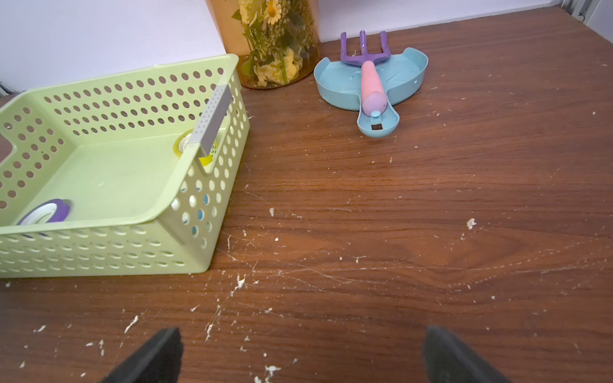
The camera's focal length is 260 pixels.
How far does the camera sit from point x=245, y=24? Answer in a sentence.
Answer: Seen from the camera, point x=245, y=24 lies at a depth of 34.2 centimeters.
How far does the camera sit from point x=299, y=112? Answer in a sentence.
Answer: Seen from the camera, point x=299, y=112 lies at a depth of 35.6 centimeters.
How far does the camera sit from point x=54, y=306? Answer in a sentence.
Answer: Seen from the camera, point x=54, y=306 lies at a depth of 22.3 centimeters.
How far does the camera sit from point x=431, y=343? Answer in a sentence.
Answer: Seen from the camera, point x=431, y=343 lies at a depth of 9.2 centimeters.
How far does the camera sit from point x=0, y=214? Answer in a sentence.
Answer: Seen from the camera, point x=0, y=214 lies at a depth of 28.2 centimeters.
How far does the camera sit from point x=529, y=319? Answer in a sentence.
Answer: Seen from the camera, point x=529, y=319 lies at a depth of 17.2 centimeters.
